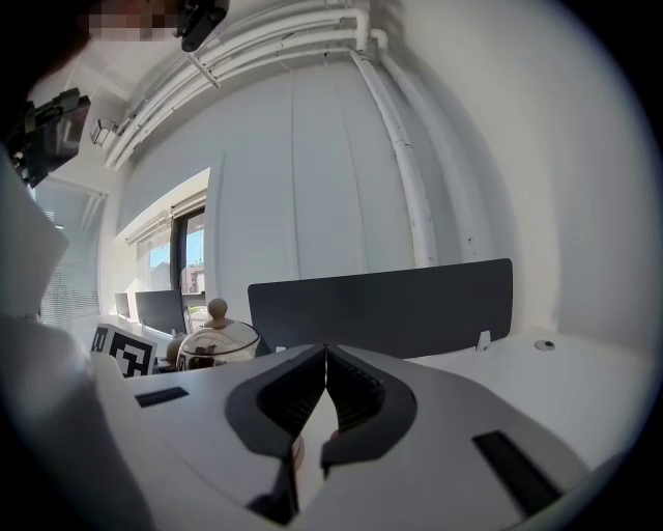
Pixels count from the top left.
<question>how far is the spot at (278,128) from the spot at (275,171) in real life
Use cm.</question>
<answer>About 32.8 cm.</answer>
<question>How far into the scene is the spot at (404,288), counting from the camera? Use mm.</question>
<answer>About 360 mm.</answer>
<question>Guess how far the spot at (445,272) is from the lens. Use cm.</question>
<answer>About 34.0 cm.</answer>
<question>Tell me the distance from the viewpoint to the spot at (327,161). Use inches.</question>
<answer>About 26.6 in.</answer>
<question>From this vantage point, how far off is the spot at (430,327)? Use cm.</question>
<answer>About 34.6 cm.</answer>
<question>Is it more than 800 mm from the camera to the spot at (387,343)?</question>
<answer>No.</answer>
